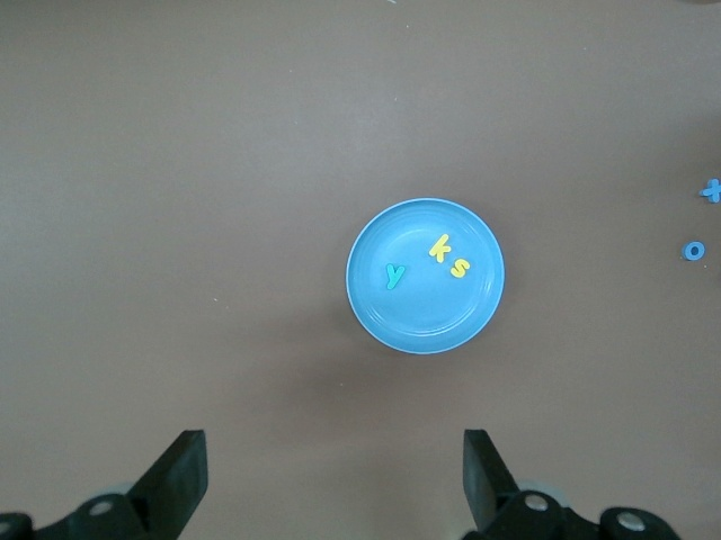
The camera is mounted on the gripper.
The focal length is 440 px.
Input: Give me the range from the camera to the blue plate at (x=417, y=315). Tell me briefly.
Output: It's about 56.8 cm away.
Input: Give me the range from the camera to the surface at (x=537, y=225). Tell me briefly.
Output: It's about 55.9 cm away.
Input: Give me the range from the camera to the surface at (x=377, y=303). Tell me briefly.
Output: It's about 56.3 cm away.
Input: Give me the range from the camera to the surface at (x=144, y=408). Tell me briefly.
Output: It's about 59.3 cm away.
